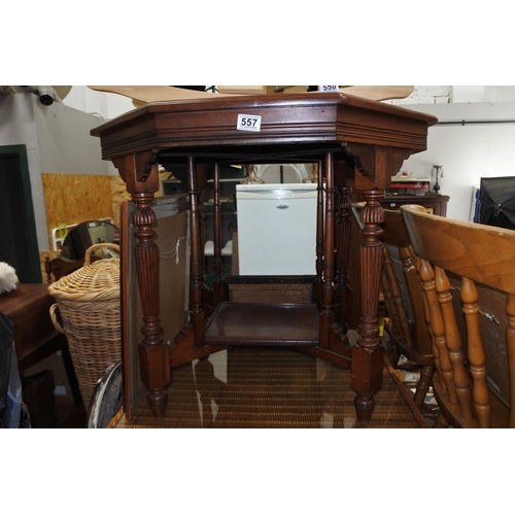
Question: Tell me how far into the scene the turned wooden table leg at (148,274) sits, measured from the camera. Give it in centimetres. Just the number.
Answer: 128.6

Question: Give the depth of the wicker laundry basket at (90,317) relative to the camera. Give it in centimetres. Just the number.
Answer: 161.1

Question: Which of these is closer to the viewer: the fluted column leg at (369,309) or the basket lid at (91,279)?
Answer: fluted column leg

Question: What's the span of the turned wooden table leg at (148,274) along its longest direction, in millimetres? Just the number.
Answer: 660

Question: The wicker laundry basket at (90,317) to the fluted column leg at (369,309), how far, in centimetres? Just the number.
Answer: 88.4

